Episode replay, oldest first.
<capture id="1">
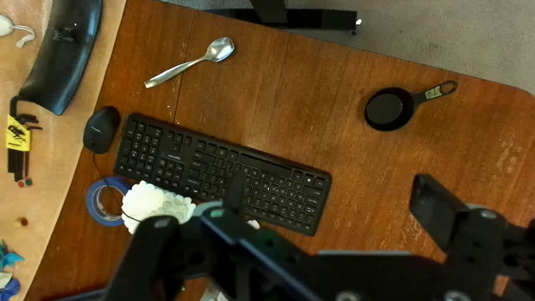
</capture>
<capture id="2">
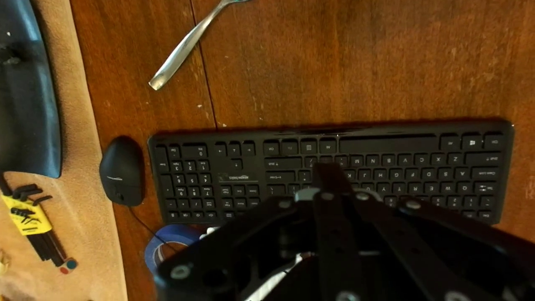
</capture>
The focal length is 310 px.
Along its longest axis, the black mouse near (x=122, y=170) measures 0.103m.
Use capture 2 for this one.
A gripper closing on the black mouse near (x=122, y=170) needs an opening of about 0.059m.
